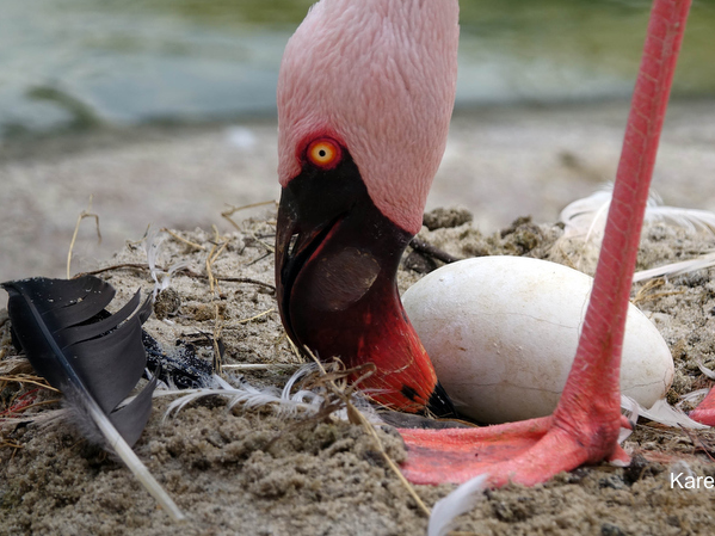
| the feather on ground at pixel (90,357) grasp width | 0.032 m |
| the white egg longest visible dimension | 0.076 m |
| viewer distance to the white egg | 0.358 m |
